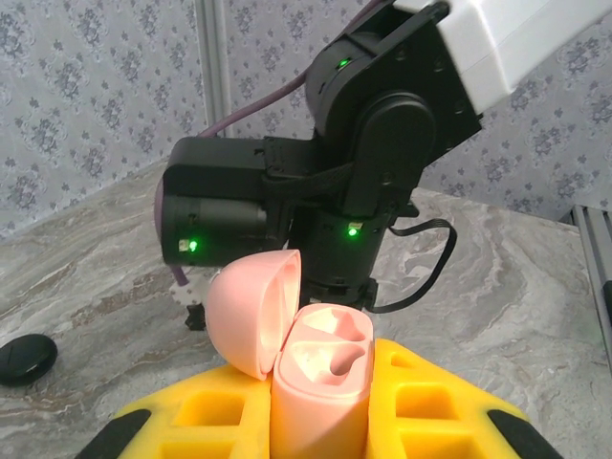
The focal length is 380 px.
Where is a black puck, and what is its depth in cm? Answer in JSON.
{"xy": [24, 359], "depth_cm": 32.6}
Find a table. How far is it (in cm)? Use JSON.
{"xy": [535, 288], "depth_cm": 46.2}
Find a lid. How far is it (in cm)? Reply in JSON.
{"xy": [251, 310], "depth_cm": 6.9}
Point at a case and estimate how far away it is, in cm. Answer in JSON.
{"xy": [322, 406], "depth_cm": 6.7}
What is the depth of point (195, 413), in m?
0.07
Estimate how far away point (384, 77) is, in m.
0.15
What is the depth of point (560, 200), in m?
0.66
